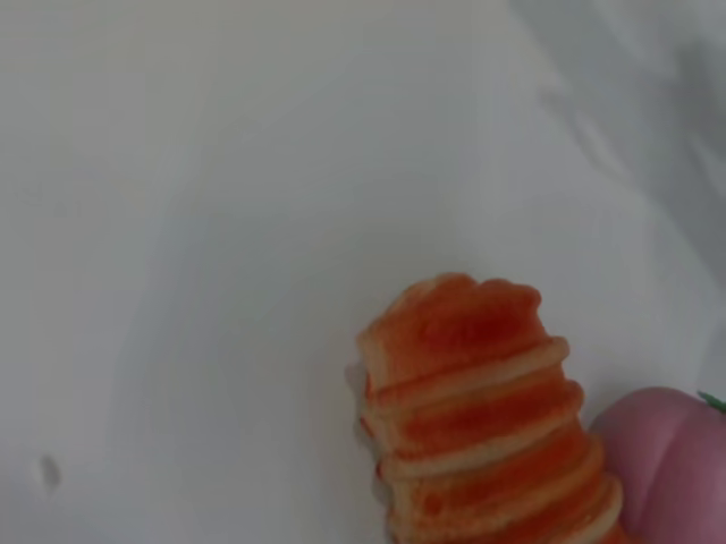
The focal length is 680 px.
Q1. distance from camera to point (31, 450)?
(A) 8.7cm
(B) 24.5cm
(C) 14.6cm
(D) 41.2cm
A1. (C)

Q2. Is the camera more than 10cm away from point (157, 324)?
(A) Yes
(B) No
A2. (A)

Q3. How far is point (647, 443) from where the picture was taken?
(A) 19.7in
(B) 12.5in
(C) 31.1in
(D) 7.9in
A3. (D)

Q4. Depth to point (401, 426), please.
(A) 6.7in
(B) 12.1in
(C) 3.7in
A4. (A)

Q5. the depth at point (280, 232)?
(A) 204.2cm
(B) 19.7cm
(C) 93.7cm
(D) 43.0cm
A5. (B)

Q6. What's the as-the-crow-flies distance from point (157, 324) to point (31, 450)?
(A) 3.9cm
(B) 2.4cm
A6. (A)

